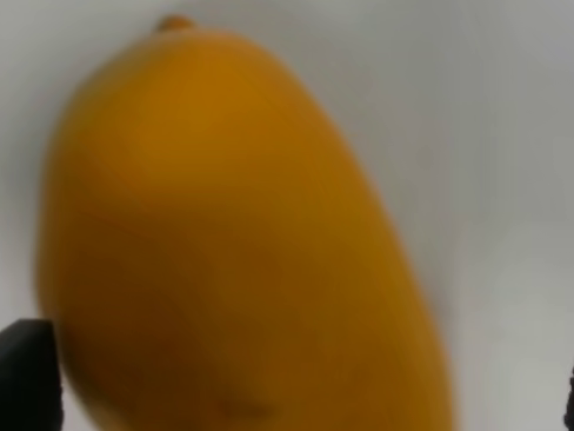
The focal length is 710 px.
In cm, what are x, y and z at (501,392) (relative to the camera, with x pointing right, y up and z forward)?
(5.2, -4.3, 17.6)

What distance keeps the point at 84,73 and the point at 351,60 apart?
0.188 ft

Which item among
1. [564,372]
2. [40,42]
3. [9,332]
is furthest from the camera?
[564,372]

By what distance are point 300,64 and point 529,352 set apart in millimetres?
89

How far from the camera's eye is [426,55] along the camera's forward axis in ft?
0.530

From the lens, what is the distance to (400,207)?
0.164 meters

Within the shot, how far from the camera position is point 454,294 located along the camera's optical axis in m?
0.170

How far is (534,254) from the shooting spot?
171 mm

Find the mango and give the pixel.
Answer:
(231, 264)

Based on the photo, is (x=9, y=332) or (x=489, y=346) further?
(x=489, y=346)

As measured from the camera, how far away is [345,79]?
0.159 m

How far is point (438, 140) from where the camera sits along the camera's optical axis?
0.164 metres

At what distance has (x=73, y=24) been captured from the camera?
0.148 metres

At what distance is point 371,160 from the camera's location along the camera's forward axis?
0.162 metres

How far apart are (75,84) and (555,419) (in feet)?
0.452

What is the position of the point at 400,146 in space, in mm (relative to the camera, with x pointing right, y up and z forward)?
(26, 16, 163)

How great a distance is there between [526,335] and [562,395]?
0.019m

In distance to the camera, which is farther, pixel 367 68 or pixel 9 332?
pixel 367 68
